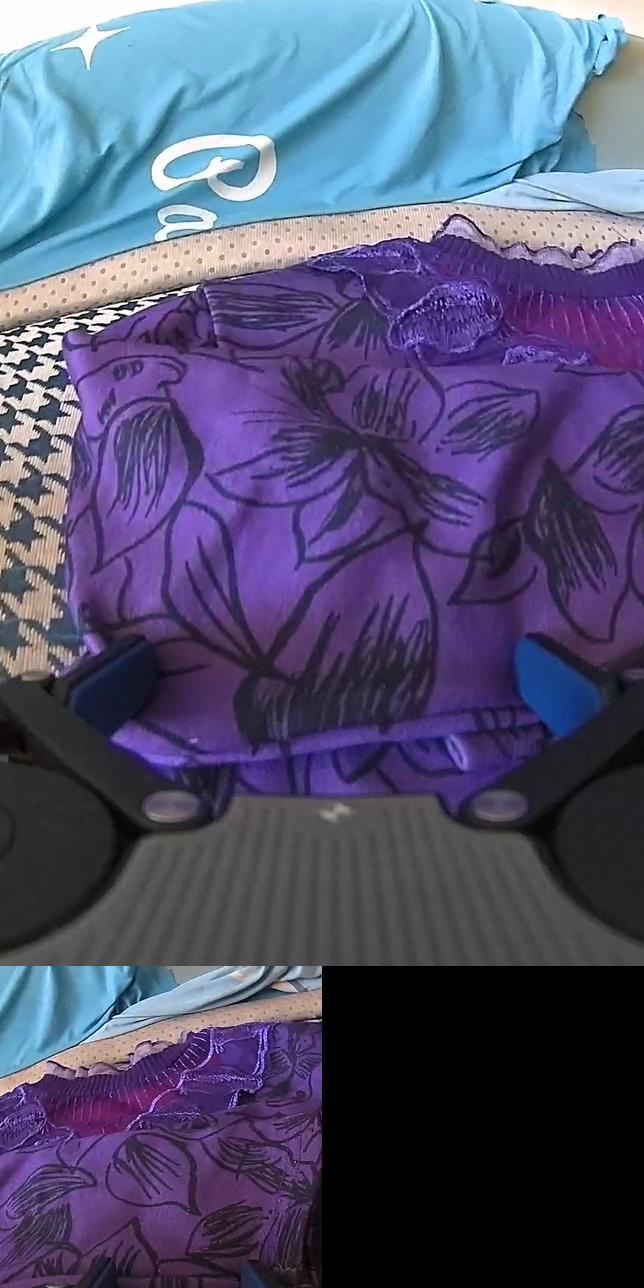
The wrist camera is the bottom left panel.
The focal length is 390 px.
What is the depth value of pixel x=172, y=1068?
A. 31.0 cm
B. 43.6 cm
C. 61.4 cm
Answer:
A. 31.0 cm
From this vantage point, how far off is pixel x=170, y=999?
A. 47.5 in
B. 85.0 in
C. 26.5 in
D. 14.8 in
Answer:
D. 14.8 in
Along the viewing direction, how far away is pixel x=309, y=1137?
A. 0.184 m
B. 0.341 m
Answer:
A. 0.184 m
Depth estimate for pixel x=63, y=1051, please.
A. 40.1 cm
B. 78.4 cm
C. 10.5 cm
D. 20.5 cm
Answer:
A. 40.1 cm
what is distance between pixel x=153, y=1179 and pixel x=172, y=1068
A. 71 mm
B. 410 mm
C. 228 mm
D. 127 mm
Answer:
D. 127 mm
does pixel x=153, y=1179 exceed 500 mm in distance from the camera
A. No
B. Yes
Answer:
A. No
